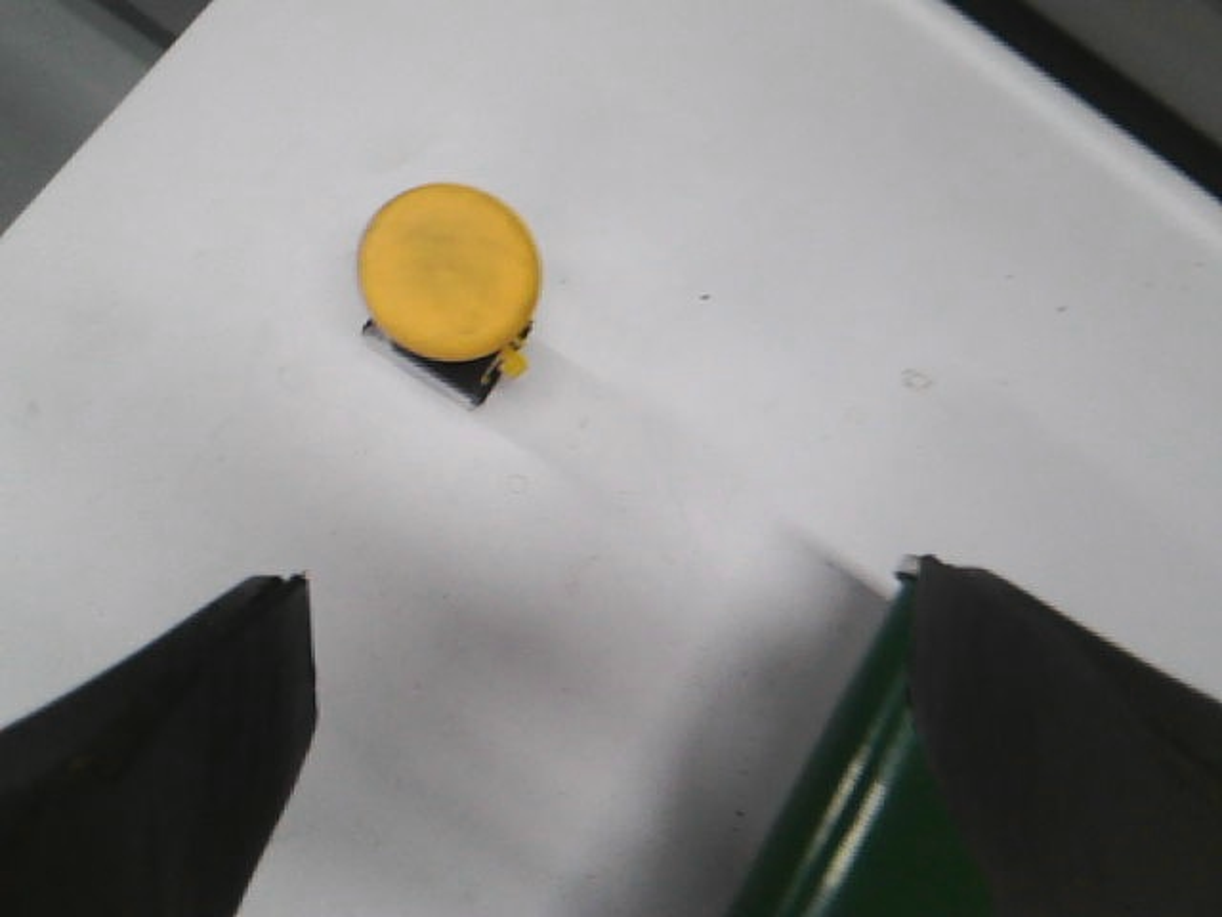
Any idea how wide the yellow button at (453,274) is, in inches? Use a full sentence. The yellow button at (453,274) has a width of 1.5 inches.
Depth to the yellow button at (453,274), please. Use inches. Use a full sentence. Relative to the camera, the yellow button at (453,274) sits at a depth of 7.6 inches.
